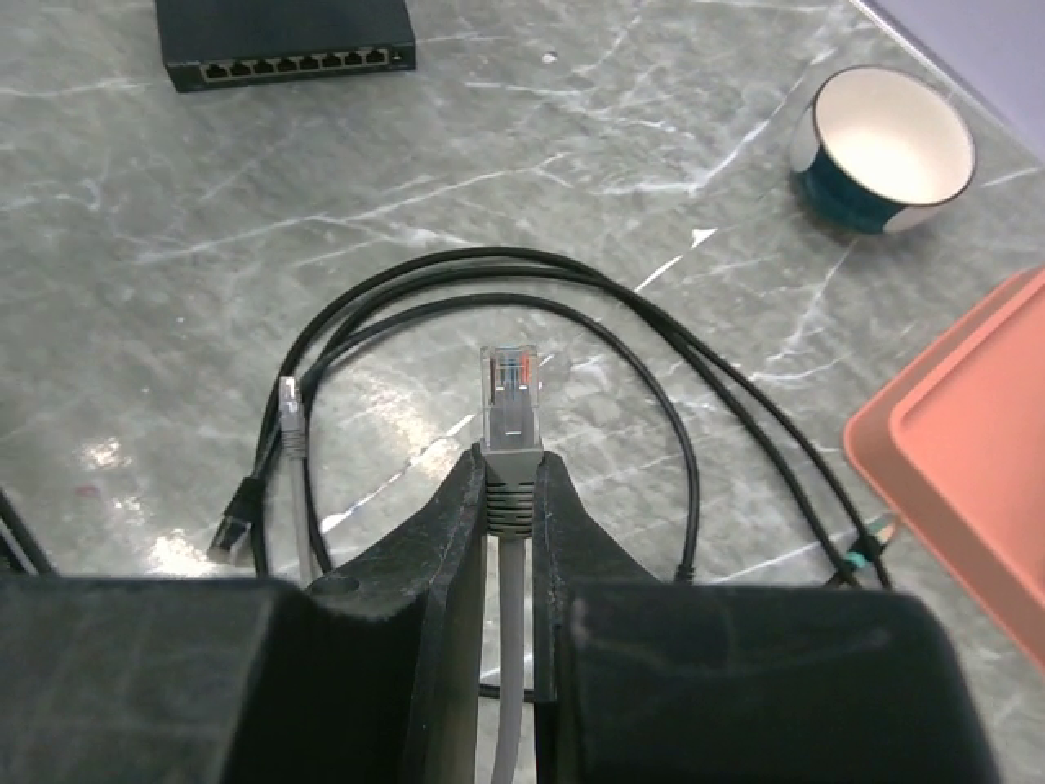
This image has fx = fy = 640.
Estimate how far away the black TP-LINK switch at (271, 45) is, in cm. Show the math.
True span ≈ 15.7 cm
Edge pixels: (162, 45), (413, 45)
Span in the image = 413 − 162 = 251 px
Depth = focal length × true span / span in the image = 640 × 15.7 / 251 = 40.0 cm
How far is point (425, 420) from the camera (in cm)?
36.8
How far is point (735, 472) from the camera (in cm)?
38.5
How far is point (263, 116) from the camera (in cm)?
42.0
